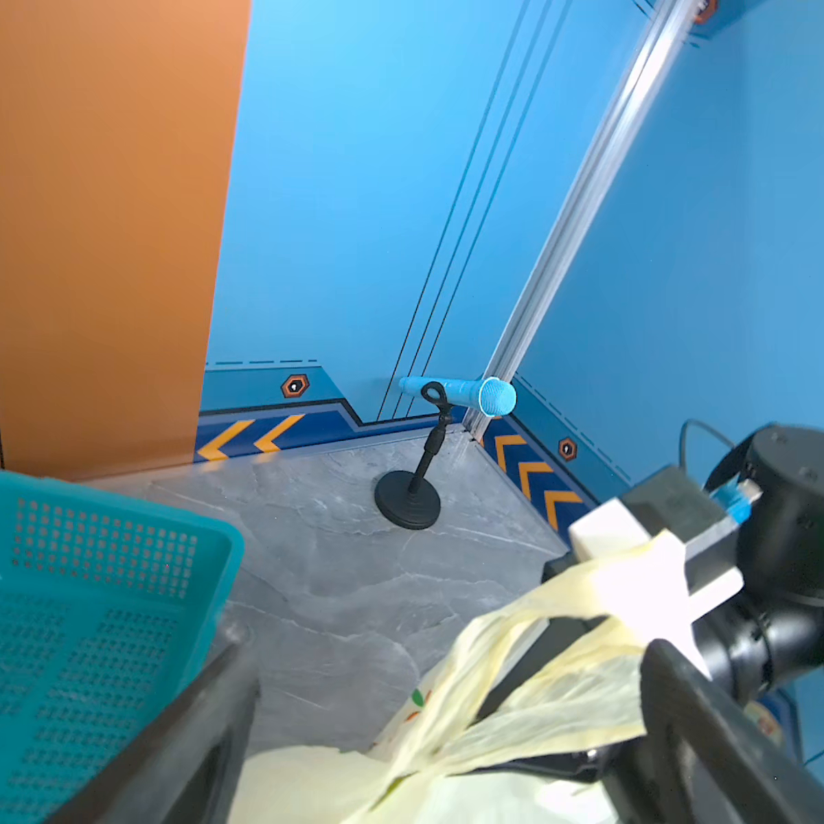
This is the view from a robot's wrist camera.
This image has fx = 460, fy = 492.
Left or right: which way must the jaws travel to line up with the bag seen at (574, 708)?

right

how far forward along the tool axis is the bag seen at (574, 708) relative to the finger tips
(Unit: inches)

1.1 in

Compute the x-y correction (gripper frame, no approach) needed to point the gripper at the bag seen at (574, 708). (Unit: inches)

right 1.5 in, down 2.4 in

